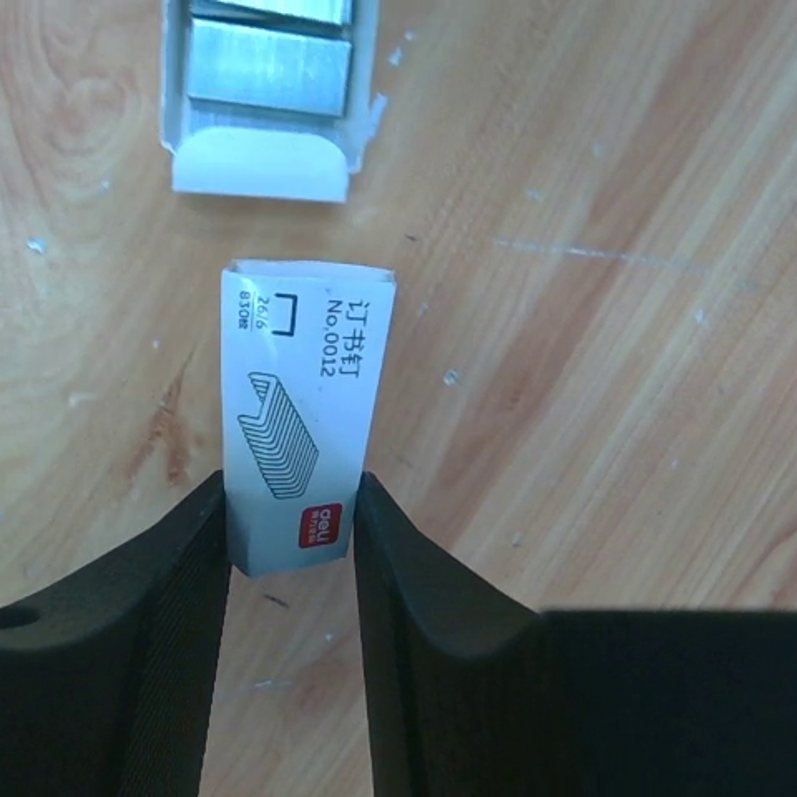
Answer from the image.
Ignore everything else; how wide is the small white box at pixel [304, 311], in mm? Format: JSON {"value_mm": 25}
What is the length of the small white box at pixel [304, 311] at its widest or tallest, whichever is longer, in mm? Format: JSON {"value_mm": 55}
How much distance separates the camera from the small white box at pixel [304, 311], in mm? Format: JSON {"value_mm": 114}
